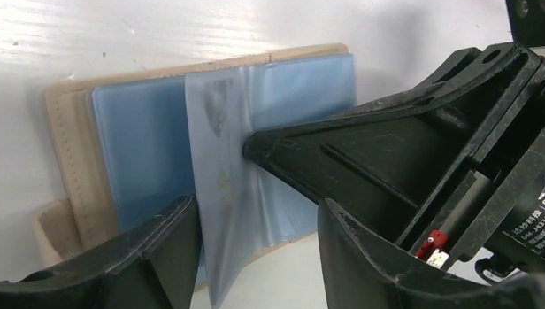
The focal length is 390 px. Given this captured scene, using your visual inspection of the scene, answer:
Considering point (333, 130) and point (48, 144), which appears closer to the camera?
point (48, 144)

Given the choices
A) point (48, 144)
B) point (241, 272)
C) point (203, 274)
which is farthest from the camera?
point (241, 272)

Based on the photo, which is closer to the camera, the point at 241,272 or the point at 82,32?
the point at 82,32

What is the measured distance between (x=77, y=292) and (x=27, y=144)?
9.7 centimetres

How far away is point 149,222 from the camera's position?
0.109m

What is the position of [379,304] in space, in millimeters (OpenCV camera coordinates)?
(16, 23, 57)

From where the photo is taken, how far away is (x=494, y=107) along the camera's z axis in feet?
0.484

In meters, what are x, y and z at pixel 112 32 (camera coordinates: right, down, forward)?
(-0.061, -0.046, 0.145)

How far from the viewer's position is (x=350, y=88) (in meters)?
0.222

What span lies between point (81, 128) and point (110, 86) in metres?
0.019

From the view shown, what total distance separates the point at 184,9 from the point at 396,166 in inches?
4.40

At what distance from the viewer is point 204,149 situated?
6.29 inches

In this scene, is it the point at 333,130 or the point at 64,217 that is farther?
the point at 333,130

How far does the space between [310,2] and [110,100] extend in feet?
0.382

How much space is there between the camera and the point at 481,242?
15.1 centimetres

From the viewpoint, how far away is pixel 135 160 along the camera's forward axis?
0.155m

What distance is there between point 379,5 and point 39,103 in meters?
0.197

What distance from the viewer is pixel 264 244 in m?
0.206

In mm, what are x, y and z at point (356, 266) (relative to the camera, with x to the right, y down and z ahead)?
(18, 24, 82)

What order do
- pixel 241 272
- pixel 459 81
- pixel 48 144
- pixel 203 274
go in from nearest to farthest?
pixel 48 144 < pixel 459 81 < pixel 203 274 < pixel 241 272

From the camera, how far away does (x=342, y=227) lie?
0.106 m

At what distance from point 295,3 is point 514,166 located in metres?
0.126

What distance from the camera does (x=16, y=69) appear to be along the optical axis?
0.419 feet
